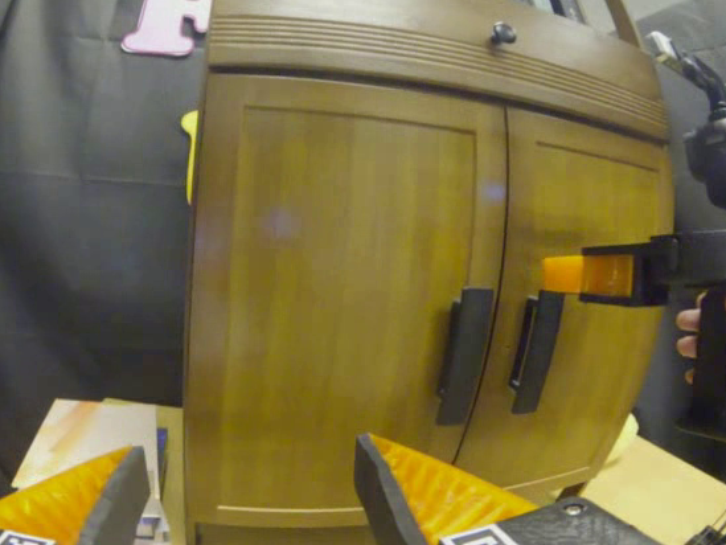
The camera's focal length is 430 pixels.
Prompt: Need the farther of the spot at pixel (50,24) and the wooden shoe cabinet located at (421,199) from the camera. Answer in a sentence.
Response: In this photo, of the spot at pixel (50,24) and the wooden shoe cabinet located at (421,199), the more distant one is the spot at pixel (50,24).

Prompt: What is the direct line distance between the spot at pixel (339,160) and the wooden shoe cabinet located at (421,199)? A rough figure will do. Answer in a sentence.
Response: The segment joining the spot at pixel (339,160) and the wooden shoe cabinet located at (421,199) has a length of 8 centimetres.

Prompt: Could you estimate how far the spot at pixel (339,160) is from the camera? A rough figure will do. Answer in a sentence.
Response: The spot at pixel (339,160) appears at a camera distance of 34 centimetres.

